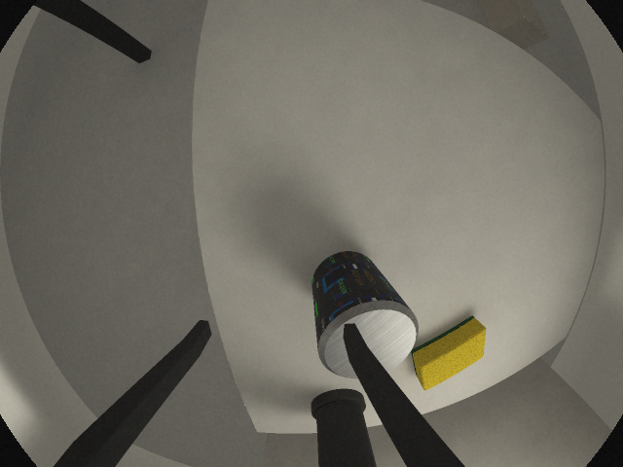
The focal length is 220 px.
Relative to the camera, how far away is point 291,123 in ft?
0.661

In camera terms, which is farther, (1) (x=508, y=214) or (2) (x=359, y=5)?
(1) (x=508, y=214)

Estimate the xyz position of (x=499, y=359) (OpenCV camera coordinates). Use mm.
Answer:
(413, 276, 311)

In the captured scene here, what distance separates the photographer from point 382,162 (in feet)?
0.701

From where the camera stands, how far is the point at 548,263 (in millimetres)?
261

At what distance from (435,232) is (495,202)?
0.111 meters

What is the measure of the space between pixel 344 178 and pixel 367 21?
0.653 feet

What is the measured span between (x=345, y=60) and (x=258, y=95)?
99 millimetres

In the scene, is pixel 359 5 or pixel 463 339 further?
pixel 463 339

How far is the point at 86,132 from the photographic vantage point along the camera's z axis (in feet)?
2.889

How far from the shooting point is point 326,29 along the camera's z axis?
6.88 inches

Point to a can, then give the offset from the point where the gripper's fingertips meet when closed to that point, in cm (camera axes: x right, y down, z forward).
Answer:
[362, 305], offset (5.0, -0.5, 2.7)

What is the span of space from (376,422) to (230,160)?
1.695ft

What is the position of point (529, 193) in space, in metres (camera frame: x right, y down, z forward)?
(0.337, -0.063, 0.227)

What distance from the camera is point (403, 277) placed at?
245mm

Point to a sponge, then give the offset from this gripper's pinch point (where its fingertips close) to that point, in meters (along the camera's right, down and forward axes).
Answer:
(449,352), offset (0.207, 0.113, 0.132)

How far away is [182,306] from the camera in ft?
3.912

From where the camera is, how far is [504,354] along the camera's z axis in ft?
1.014

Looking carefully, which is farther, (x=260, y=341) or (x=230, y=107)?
(x=260, y=341)
